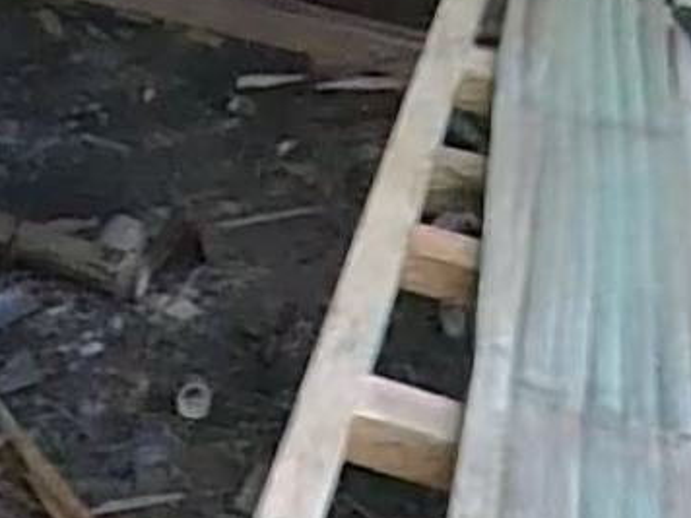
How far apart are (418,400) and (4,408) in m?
1.071

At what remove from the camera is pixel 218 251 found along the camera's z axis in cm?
214.1

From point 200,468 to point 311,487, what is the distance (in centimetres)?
101.4

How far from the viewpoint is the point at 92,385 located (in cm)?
180.7

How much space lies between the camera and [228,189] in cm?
228.8

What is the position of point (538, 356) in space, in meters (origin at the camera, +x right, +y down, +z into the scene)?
(0.131, 0.067, 0.844)

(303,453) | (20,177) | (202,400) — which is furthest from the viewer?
(20,177)

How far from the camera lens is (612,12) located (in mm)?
1301

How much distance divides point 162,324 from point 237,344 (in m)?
0.133

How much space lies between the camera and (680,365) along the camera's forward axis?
2.853ft

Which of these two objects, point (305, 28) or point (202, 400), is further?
point (305, 28)

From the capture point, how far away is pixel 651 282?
94.5cm

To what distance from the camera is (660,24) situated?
1.320 metres

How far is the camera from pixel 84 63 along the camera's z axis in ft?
7.995

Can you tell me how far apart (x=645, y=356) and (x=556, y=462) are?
0.480ft

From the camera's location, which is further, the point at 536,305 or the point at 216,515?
the point at 216,515

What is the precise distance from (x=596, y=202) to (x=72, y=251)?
1.177 meters

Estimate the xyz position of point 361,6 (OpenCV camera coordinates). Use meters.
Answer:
(0.033, -0.586, 2.751)

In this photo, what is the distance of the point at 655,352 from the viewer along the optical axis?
874mm

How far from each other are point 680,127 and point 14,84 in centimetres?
154.7

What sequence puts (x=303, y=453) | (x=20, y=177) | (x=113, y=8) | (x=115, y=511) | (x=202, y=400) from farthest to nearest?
(x=113, y=8)
(x=20, y=177)
(x=202, y=400)
(x=115, y=511)
(x=303, y=453)

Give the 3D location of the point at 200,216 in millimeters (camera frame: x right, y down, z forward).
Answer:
(-275, -82, 2206)

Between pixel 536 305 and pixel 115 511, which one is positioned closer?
pixel 536 305
